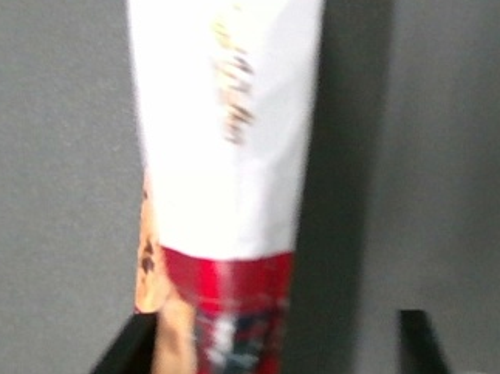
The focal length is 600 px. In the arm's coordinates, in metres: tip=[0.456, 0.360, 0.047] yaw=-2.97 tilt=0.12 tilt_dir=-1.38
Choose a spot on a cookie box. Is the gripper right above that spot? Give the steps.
Cookie box: at (223, 81)
Going straight down, the gripper lands at: (274, 326)
Offset right in the picture ≈ -0.007 m
Offset up in the picture ≈ 0.065 m
Picture right, in the arm's axes = (cos(yaw), sin(yaw)) = (cos(-2.97), sin(-2.97)) = (-0.985, -0.171)
Picture up, in the arm's axes = (-sin(yaw), cos(yaw)) = (0.171, -0.985)
Move = offset right · picture right + offset up · picture up = -0.007 · (-0.985, -0.171) + 0.065 · (0.171, -0.985) = (0.018, -0.063) m
Goal = tip + move = (0.456, 0.360) + (0.018, -0.063) = (0.474, 0.297) m
Length of the move = √(0.018² + (-0.063)²) = 0.066 m
Lined up (within 0.02 m)? 0.066 ≥ 0.02, so no
